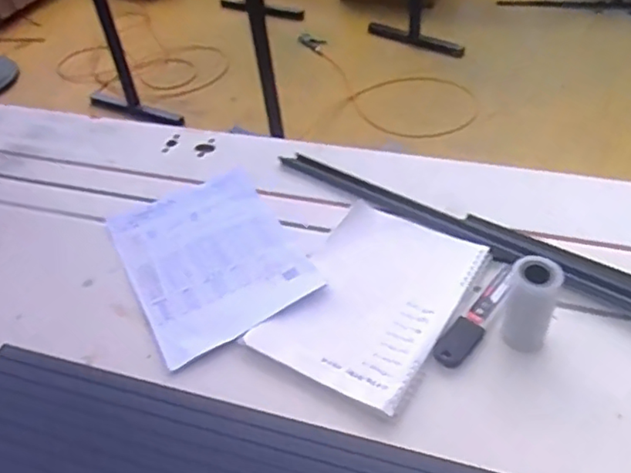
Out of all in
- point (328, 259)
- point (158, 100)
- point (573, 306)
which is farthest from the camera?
point (158, 100)

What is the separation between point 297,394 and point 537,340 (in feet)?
0.871

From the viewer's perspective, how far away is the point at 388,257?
30.30 inches

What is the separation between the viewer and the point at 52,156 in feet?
3.209

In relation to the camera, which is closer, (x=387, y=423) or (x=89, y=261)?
(x=387, y=423)

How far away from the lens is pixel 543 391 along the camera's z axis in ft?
2.116

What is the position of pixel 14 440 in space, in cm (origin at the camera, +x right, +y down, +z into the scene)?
(-31.1, 21.1, 64.2)

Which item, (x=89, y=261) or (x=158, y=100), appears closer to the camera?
(x=89, y=261)

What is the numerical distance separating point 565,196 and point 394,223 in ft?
0.749

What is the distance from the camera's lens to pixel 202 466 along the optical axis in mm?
609

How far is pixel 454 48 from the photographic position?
9.173ft

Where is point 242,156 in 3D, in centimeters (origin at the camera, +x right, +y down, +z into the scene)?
(-11.3, -12.3, 96.1)

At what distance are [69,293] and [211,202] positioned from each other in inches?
9.12

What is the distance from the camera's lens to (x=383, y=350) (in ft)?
2.231

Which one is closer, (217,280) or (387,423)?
(387,423)

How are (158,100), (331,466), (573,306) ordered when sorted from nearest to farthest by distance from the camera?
(331,466)
(573,306)
(158,100)

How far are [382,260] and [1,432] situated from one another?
1.516ft

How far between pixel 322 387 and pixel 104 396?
0.233 metres

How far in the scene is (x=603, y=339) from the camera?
673mm

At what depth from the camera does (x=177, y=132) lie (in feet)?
3.366

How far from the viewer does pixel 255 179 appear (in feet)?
3.009

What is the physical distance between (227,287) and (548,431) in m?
0.399

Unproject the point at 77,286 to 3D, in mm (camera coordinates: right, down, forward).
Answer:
(-306, 65, 798)
